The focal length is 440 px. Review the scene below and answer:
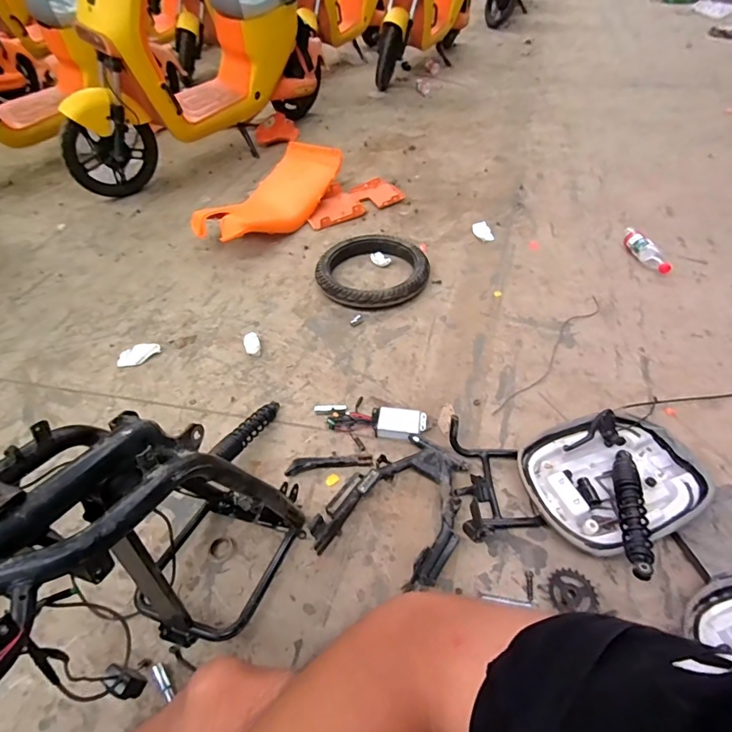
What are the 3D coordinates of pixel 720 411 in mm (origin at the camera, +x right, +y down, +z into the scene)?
(844, 109, 1040)

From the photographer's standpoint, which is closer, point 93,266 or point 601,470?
point 601,470

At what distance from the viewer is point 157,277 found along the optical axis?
1.489m

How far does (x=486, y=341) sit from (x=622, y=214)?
941mm

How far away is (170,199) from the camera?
189.1cm

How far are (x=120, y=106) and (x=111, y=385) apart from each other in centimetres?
118.5

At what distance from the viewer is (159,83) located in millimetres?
1680

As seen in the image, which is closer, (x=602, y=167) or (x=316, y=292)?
(x=316, y=292)

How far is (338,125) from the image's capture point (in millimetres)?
2346

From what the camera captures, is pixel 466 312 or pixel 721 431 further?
pixel 466 312

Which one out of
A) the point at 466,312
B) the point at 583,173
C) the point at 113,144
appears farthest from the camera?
the point at 583,173

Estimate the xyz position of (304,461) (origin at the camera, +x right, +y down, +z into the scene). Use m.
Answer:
(-0.135, 0.211, 0.967)

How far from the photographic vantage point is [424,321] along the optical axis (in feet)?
4.257

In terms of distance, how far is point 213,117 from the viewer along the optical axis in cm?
187.8

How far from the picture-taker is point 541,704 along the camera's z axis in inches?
7.31

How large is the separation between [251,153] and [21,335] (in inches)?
53.39

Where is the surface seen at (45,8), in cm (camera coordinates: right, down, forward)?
(-135.8, -151.3, 185.0)

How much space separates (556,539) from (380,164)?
176.7 cm

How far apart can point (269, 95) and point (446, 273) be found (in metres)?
1.410

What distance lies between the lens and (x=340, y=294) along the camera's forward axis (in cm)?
133.9

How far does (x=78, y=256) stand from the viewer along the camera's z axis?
1610 mm

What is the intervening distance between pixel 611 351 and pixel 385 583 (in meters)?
0.852

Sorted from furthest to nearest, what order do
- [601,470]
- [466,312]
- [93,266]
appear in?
[93,266]
[466,312]
[601,470]
